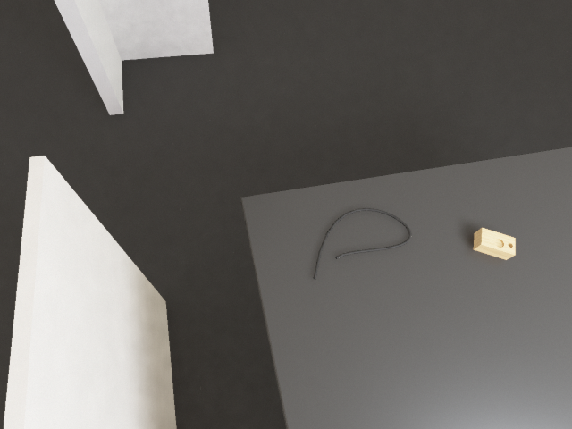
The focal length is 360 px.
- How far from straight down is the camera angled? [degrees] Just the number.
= 28
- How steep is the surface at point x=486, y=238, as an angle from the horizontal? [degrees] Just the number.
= 1
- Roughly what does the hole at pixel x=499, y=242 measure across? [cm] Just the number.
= 2
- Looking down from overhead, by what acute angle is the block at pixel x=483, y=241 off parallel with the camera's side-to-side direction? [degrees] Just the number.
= 17
